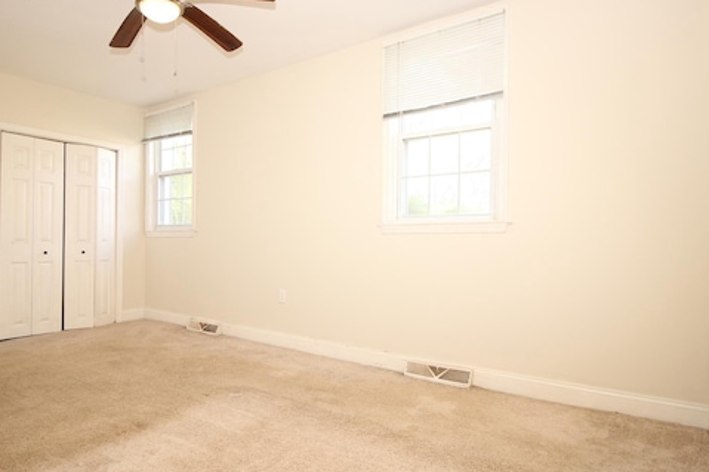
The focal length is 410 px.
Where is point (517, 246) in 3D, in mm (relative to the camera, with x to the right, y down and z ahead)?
(1091, 76, 2920)

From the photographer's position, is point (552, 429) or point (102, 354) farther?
point (102, 354)

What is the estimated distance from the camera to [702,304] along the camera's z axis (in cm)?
246

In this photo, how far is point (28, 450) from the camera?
178 centimetres

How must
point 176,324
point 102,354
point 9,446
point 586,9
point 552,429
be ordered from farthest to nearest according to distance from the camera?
point 176,324
point 102,354
point 586,9
point 552,429
point 9,446

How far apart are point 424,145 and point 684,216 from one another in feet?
5.50

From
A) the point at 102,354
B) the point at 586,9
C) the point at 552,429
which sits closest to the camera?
the point at 552,429

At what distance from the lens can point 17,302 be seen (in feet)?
13.0

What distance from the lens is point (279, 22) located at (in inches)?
127

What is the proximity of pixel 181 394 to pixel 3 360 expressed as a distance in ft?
6.38

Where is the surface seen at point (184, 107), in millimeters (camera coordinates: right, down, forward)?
(-2096, -1569, 4807)

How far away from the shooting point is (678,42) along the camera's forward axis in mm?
2542

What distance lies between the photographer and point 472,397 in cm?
278

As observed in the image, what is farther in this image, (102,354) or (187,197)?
(187,197)

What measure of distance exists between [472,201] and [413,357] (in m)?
1.29

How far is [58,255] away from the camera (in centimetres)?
431

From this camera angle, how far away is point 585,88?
276 centimetres

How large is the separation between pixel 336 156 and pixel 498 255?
5.28 feet

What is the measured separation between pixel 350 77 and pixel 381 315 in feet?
6.84

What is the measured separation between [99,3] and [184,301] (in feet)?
10.4

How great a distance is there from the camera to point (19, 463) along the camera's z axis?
1.66 metres

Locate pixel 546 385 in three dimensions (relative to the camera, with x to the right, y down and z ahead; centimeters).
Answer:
(124, 98, 278)
